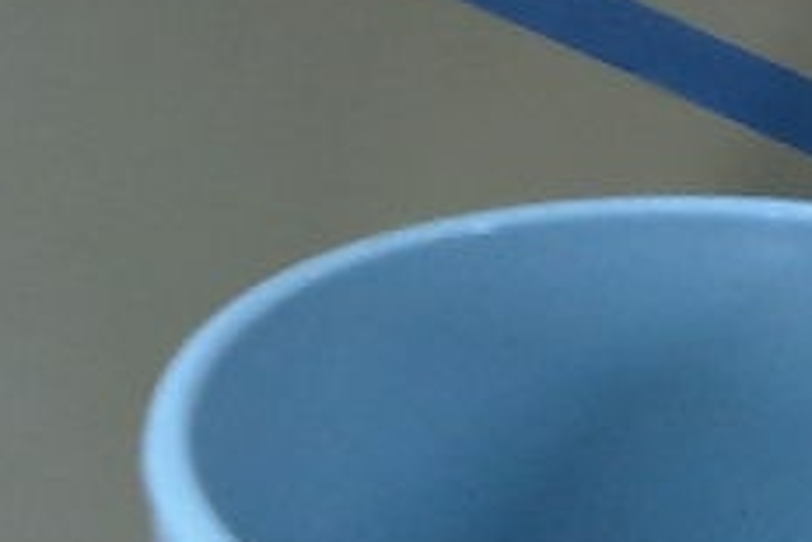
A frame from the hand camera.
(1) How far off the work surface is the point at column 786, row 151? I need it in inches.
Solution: Approximately 0.0 in
